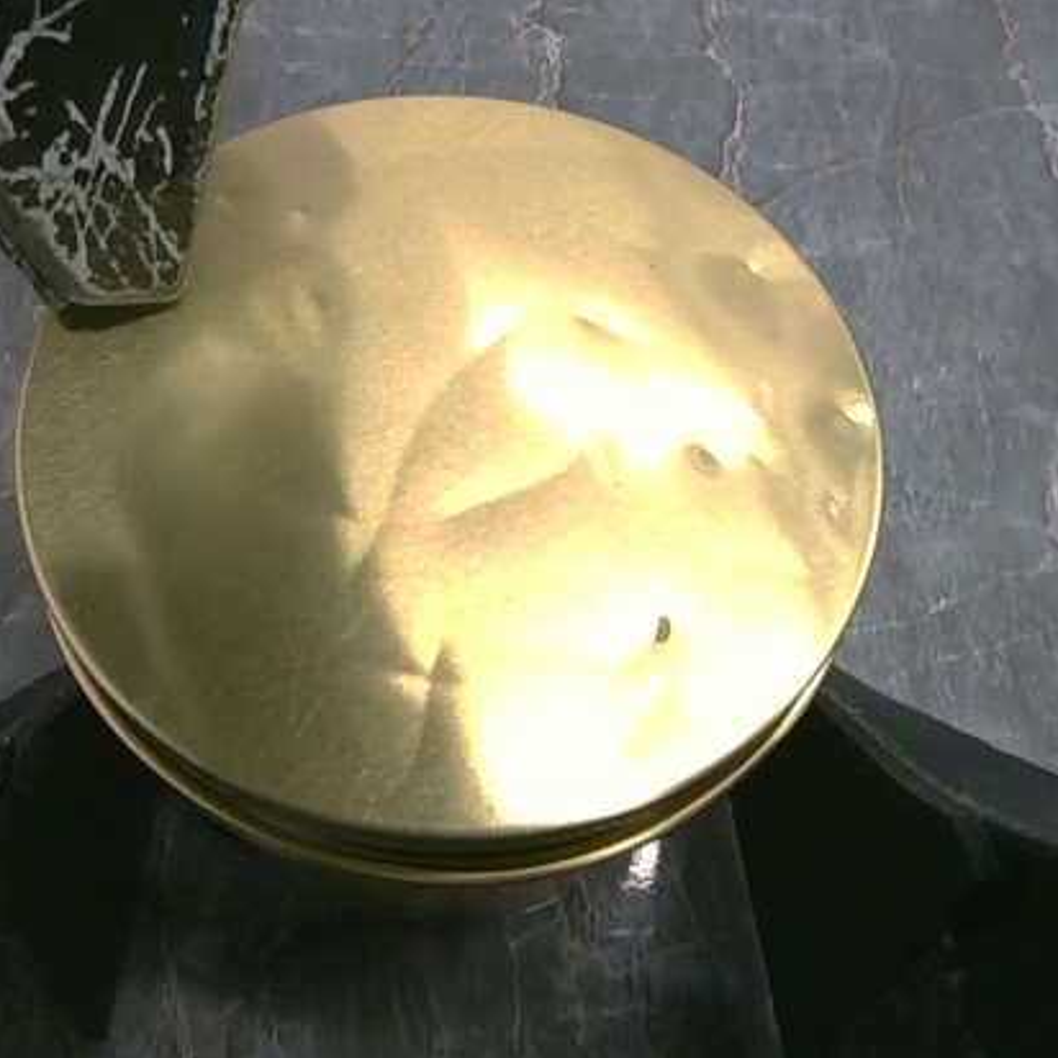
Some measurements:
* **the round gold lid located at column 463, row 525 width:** 3 inches
